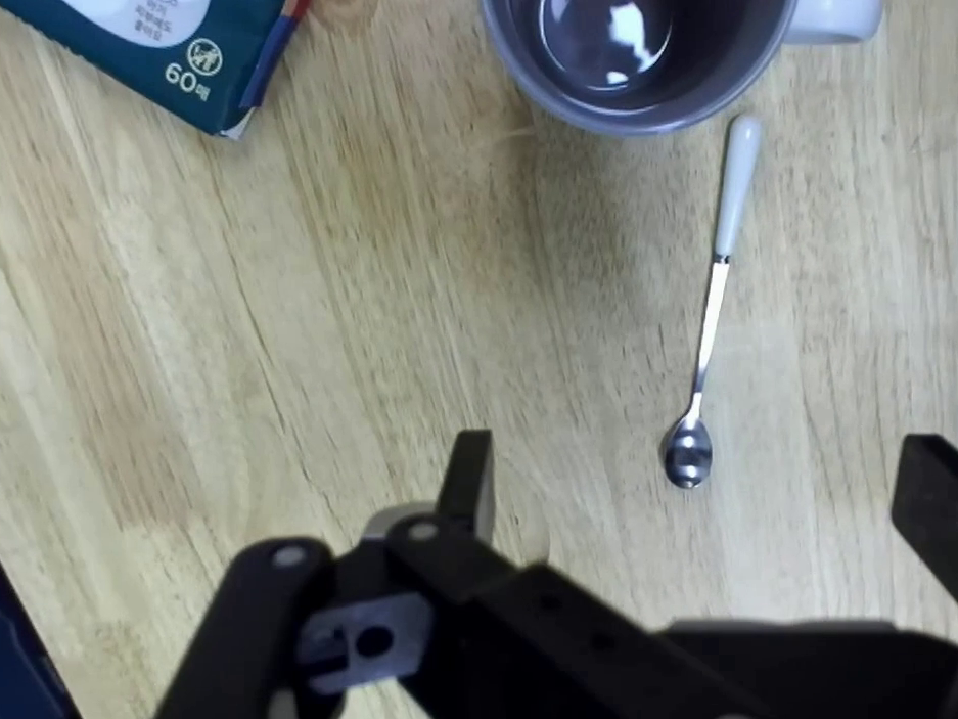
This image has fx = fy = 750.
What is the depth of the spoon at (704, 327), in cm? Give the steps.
Real span ≈ 17.1 cm
Edge pixels: (681, 487), (736, 119)
Span in the image = √((736 - 681)² + (487 - 119)²) = 372 px
Distance from the camera = focal length · real span / span in the image = 750 · 17.1 / 372 = 34.5 cm
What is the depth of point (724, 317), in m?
0.35
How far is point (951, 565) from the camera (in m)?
0.14
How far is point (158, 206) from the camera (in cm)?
33.7
